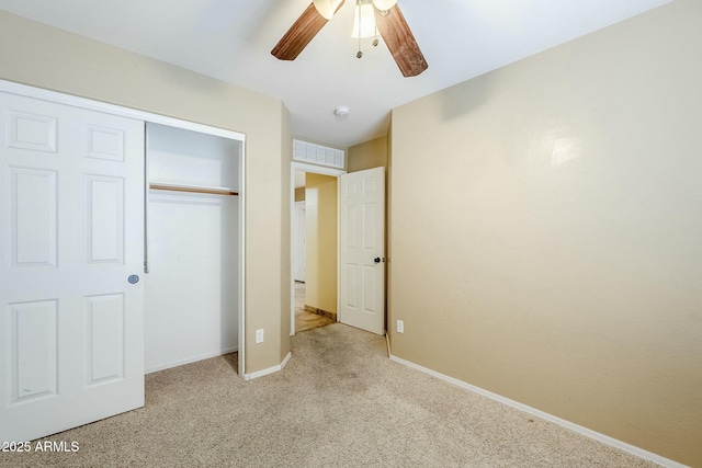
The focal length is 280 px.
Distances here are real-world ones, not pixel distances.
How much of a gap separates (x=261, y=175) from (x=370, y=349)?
6.93 ft

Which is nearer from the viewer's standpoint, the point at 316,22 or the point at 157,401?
the point at 316,22

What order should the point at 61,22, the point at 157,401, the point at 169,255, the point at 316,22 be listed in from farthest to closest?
the point at 169,255 → the point at 157,401 → the point at 61,22 → the point at 316,22

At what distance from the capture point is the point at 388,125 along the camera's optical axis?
3.13 meters

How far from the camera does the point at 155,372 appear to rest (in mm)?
2502

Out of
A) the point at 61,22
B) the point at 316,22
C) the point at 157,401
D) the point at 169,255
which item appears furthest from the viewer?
the point at 169,255

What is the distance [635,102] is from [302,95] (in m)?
2.31

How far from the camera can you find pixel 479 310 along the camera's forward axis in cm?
218

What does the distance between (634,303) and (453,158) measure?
1.48 metres

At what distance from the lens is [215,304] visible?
2887 millimetres

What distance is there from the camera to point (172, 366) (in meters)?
2.61

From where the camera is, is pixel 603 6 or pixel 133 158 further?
pixel 133 158

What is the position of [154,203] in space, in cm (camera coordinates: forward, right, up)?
(253, -179, 28)

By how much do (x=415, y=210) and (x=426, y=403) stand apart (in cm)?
157

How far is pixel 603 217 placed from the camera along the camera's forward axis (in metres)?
1.68

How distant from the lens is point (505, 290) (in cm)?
206

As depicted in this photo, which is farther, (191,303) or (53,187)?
(191,303)

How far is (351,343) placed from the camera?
125 inches

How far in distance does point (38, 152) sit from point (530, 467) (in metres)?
3.30

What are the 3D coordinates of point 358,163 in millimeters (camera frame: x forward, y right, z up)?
(3832, 98, 965)

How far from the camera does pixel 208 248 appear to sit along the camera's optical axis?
2.83 m

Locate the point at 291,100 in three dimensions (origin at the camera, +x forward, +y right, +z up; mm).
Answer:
(2584, -554, 1240)

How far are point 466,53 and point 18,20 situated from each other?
270cm
